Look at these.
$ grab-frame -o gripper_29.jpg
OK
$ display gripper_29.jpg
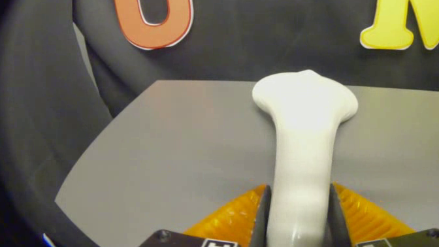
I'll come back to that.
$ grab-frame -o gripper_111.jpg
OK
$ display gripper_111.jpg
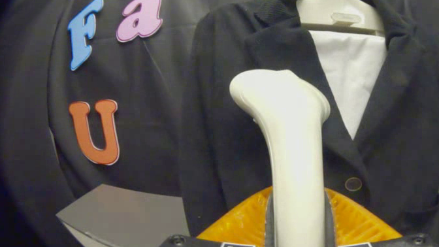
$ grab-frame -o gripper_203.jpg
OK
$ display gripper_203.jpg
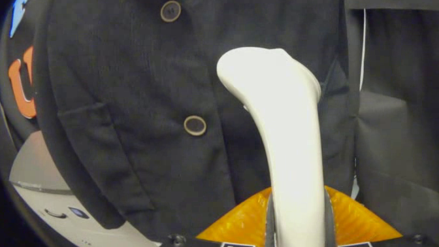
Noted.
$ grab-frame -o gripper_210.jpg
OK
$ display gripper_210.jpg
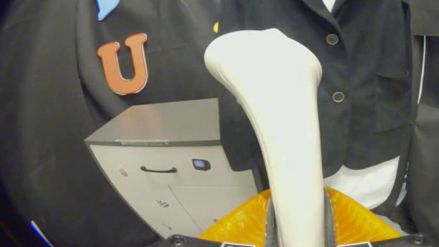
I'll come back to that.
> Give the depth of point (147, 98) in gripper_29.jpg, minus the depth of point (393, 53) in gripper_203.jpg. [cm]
-22.8cm
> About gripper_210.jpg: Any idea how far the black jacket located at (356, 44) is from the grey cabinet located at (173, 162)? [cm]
roughly 51.8cm
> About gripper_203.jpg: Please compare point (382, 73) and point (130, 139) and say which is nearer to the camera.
point (130, 139)
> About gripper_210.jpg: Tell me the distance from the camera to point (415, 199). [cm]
roughly 75.7cm
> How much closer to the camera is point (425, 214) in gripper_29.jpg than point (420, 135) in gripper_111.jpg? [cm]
10.0cm
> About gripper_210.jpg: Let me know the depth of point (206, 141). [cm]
roughly 47.2cm
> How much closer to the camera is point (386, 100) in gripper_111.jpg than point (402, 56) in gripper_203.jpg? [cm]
32.4cm
